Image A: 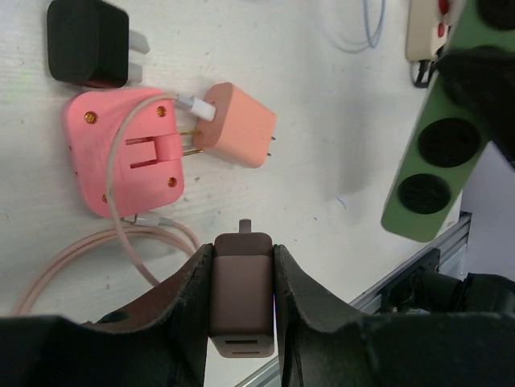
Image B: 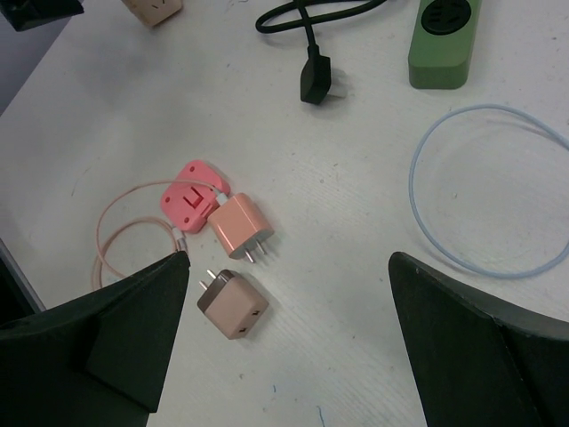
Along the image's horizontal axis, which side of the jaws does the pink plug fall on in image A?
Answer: left
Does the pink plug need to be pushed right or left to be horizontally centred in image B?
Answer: right
